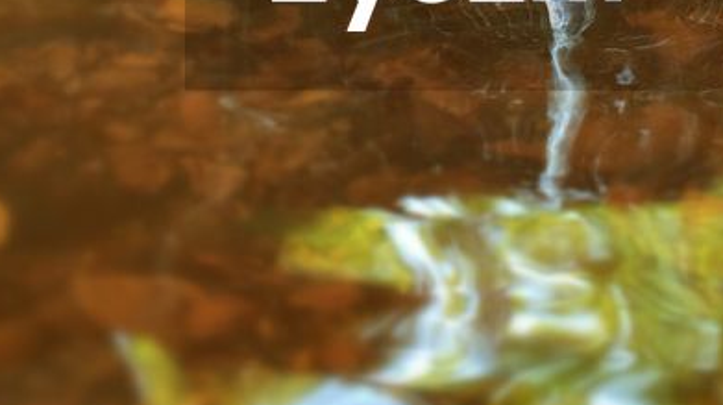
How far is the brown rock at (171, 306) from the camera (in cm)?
32.8
